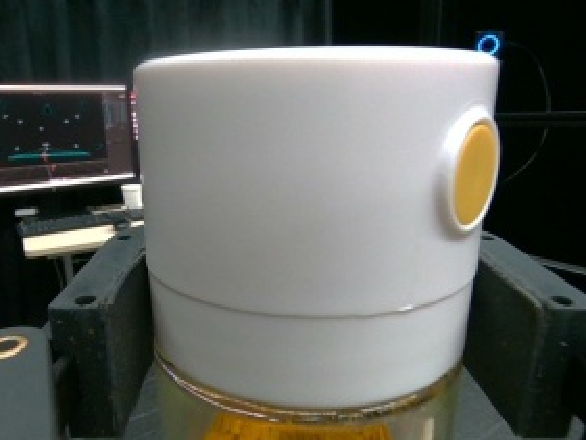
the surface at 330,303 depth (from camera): 6 cm
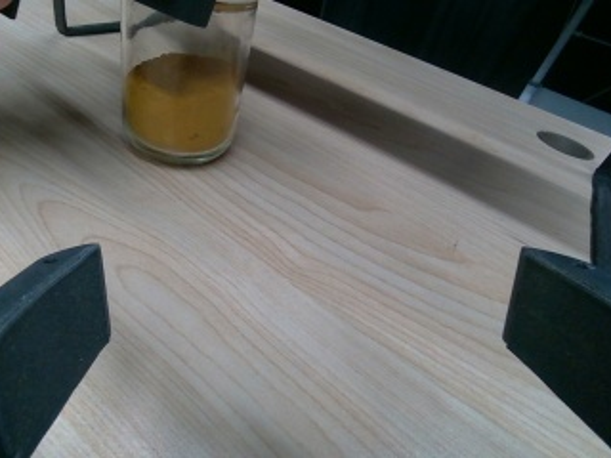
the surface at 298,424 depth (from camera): 19 cm
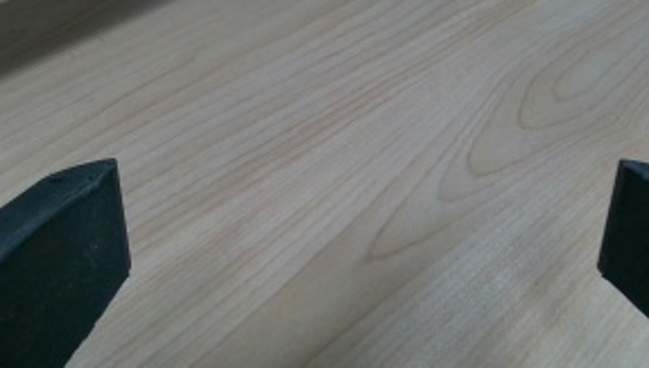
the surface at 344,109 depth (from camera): 30 cm
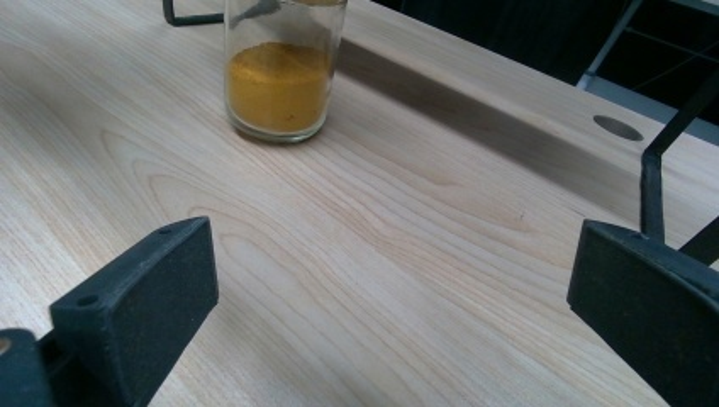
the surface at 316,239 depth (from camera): 25 cm
